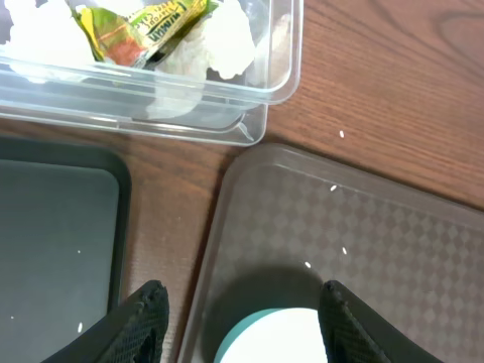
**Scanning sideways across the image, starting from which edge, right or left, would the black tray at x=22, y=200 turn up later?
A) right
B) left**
A

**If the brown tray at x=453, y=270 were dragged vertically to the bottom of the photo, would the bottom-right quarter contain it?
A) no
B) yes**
B

